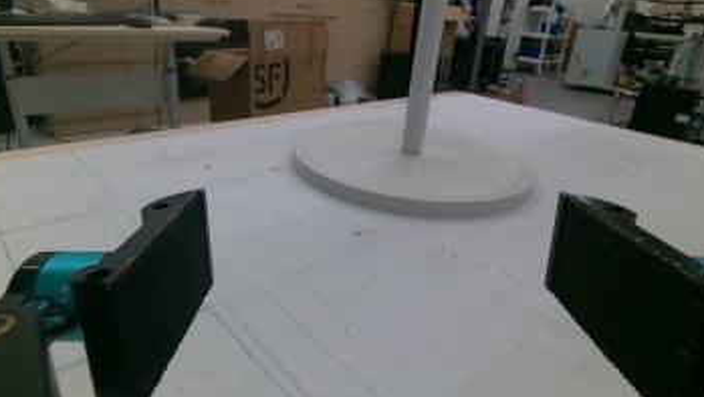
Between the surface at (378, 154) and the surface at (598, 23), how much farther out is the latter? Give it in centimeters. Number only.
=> 365.3
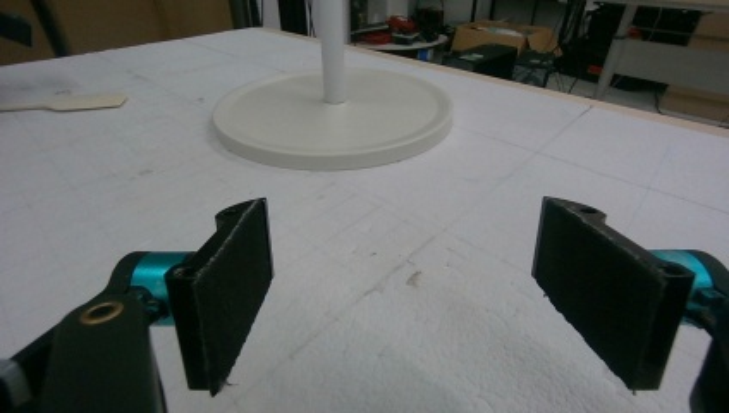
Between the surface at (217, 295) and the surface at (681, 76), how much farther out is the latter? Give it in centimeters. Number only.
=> 142.1
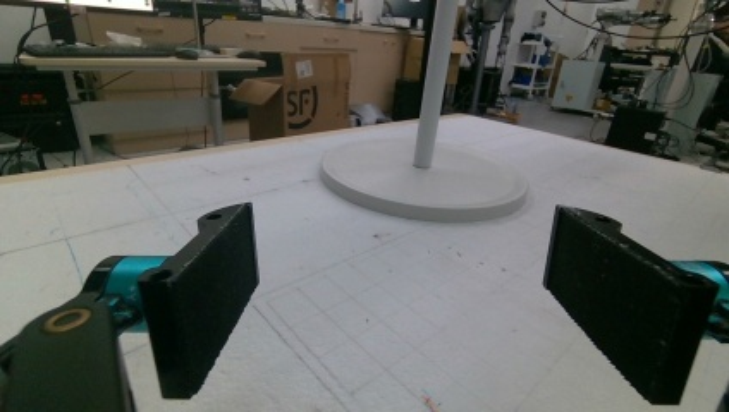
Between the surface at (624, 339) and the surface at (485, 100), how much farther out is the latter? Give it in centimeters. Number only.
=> 363.5
